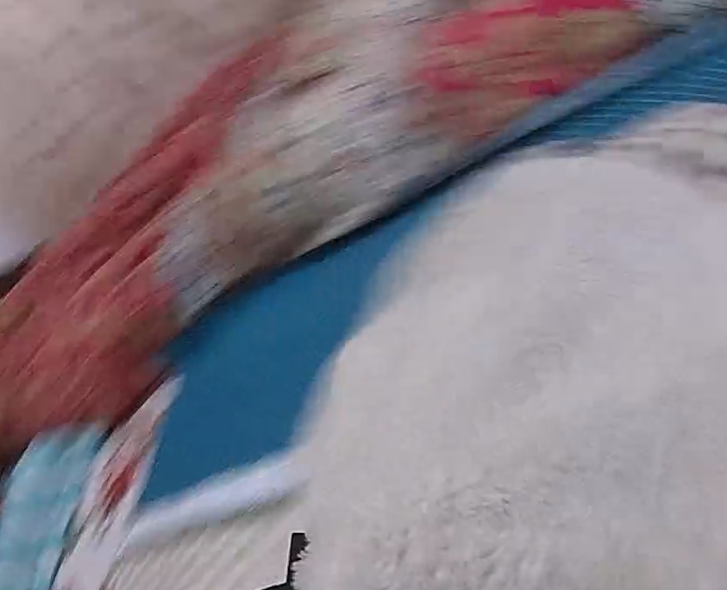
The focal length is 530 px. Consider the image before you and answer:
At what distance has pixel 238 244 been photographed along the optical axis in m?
0.736

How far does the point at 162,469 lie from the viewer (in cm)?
72.4

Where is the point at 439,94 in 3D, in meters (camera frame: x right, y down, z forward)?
(0.087, -0.229, 0.565)

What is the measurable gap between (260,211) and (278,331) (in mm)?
166

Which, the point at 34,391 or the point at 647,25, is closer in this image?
the point at 647,25

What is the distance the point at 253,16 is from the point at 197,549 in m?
1.142

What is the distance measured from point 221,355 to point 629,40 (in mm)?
709

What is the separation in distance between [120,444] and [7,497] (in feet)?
0.842

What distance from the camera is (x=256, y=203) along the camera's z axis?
2.333 feet

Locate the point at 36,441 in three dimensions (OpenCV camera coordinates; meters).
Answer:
(-0.687, 0.278, 0.934)

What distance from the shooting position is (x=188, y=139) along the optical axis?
1101mm

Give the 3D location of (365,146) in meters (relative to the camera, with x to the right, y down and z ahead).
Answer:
(0.004, -0.178, 0.616)

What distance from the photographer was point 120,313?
88.8 centimetres

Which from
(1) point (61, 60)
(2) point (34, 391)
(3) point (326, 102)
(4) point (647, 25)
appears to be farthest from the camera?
(1) point (61, 60)

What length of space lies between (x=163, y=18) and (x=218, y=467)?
3.558 feet

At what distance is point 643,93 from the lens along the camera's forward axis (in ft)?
1.542

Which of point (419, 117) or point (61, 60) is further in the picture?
point (61, 60)

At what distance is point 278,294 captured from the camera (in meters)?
0.778

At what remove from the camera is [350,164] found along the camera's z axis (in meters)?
0.628

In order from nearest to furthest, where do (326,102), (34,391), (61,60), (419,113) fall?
(419,113)
(326,102)
(34,391)
(61,60)

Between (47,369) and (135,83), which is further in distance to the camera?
(135,83)

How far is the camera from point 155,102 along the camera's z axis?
1.264 m

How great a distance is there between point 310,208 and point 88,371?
1.791 feet
